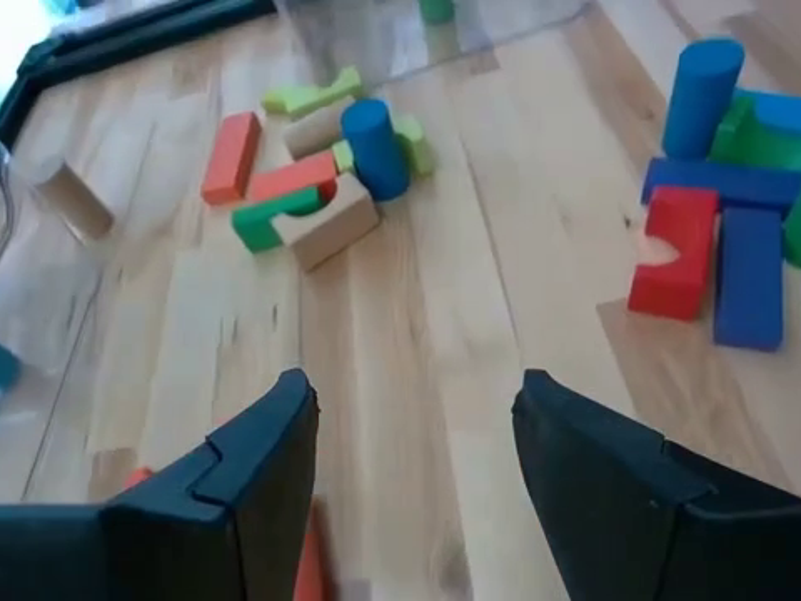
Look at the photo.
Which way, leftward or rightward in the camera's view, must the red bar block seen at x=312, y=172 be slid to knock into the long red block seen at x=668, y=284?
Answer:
rightward
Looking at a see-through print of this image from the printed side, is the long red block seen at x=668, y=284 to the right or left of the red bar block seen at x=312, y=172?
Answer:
right
